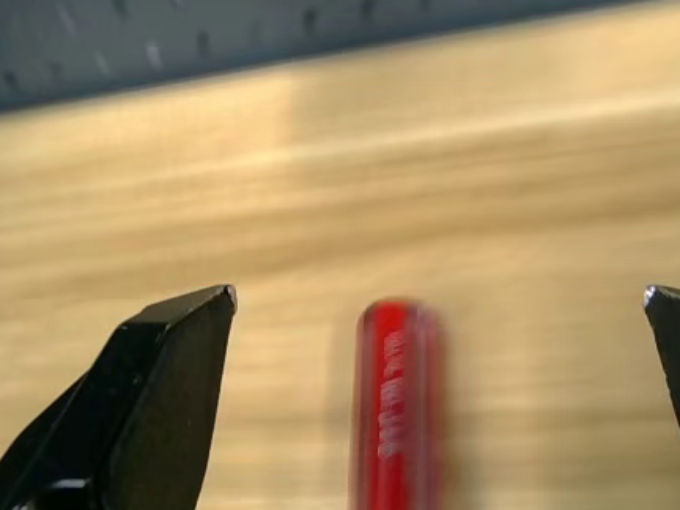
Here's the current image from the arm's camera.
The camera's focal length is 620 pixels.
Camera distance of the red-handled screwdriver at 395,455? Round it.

16 centimetres

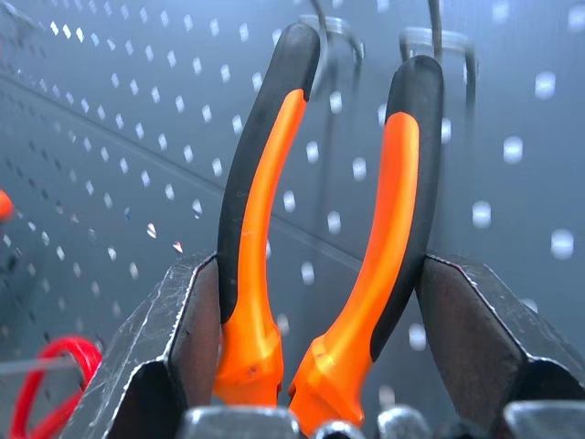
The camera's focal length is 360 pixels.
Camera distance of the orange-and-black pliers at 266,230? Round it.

9 centimetres

